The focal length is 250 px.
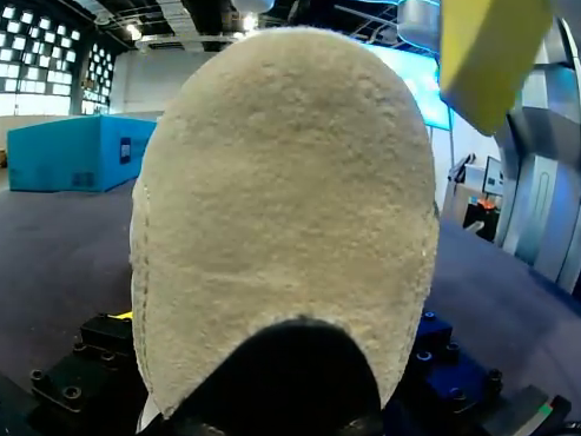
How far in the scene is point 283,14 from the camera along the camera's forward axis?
13.853 feet

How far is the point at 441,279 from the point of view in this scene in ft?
0.668

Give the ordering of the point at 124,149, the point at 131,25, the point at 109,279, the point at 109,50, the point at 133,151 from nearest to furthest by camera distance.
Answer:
the point at 109,279, the point at 124,149, the point at 133,151, the point at 131,25, the point at 109,50

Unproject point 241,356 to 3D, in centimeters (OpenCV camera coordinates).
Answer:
(-0.9, 2.7, 4.3)

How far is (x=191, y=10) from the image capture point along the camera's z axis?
3.500 m

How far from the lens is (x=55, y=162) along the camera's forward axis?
298mm

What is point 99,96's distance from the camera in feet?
14.663

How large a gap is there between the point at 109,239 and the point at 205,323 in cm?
22.5

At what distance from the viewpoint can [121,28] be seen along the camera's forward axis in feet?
11.950

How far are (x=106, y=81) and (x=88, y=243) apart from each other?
739.3 centimetres

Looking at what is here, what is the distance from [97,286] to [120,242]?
8.0 centimetres

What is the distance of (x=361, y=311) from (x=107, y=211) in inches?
13.55

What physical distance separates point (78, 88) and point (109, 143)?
6296 mm

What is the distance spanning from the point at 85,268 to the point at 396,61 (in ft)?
7.700

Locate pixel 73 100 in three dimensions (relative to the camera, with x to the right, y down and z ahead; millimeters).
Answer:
(-5013, -2747, 3670)

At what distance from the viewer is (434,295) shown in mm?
179

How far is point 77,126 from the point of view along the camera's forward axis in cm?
29.0

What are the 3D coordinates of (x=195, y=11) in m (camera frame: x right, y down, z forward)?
(-1.928, -4.447, 3.674)

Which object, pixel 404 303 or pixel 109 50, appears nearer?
pixel 404 303

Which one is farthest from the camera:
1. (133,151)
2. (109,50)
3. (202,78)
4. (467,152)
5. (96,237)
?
(109,50)

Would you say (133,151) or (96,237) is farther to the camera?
(133,151)

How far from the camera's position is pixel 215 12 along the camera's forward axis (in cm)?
399.0

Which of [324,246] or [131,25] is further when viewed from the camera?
[131,25]
